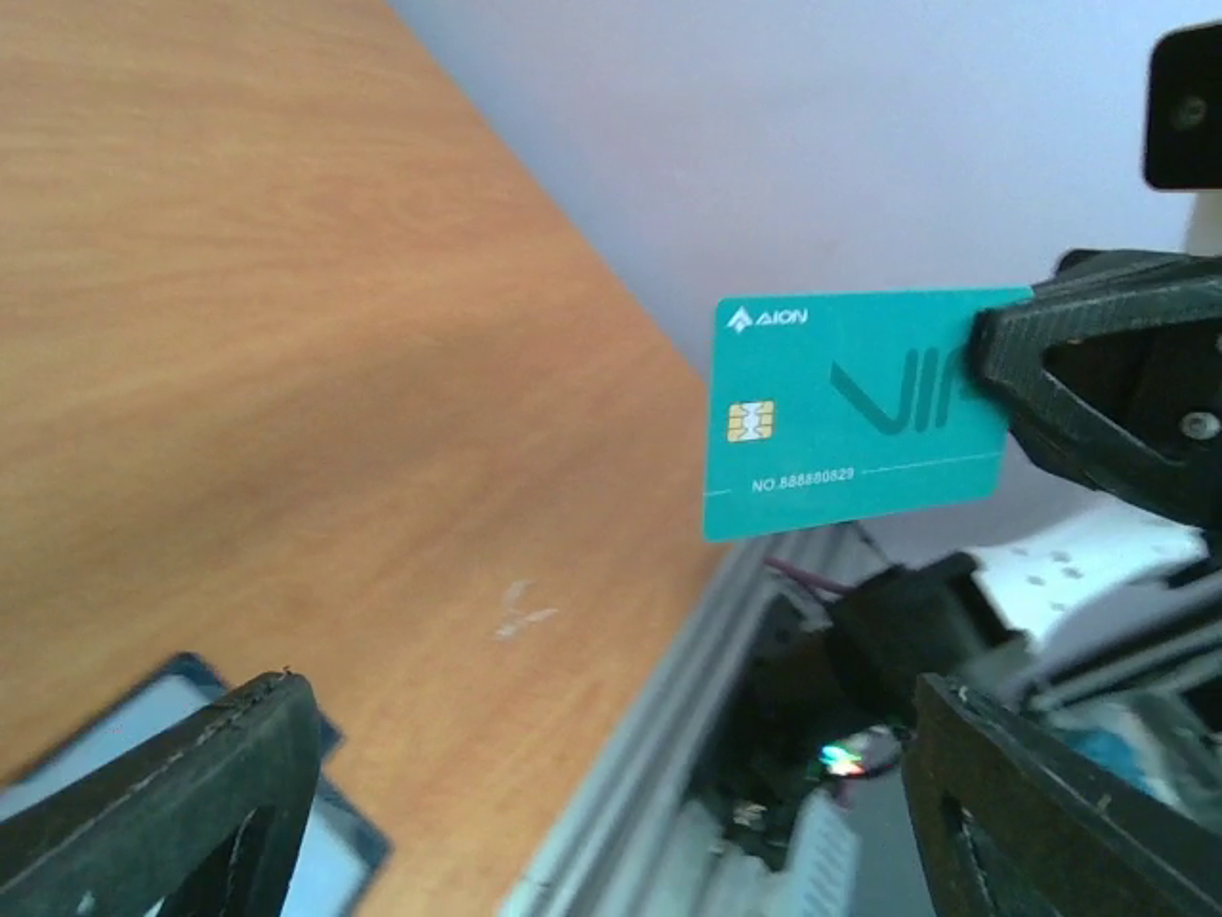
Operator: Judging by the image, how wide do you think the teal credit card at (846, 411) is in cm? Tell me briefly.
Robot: 5.1 centimeters
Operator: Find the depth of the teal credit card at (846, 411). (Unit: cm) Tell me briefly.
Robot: The teal credit card at (846, 411) sits about 16.4 centimeters away.
